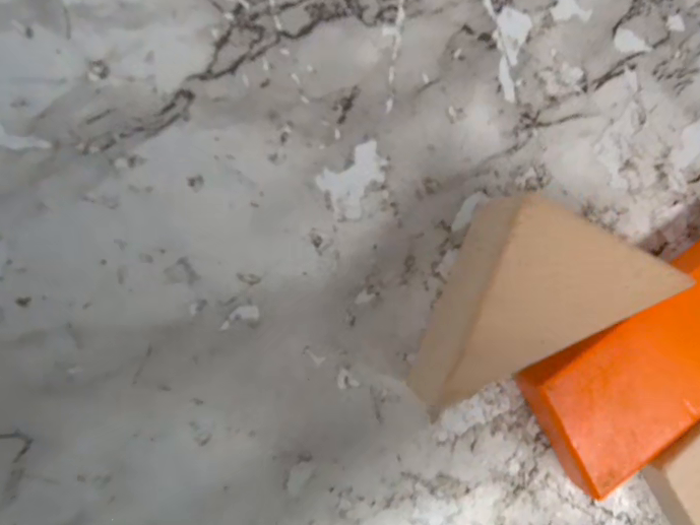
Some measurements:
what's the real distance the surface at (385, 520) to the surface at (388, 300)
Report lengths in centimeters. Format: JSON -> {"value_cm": 4.4}
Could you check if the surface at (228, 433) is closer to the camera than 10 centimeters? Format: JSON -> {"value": false}
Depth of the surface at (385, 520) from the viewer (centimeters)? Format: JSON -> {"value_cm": 14.7}
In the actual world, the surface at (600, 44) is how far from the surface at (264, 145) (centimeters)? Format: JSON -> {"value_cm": 7.9}
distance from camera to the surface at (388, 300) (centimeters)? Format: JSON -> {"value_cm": 14.6}
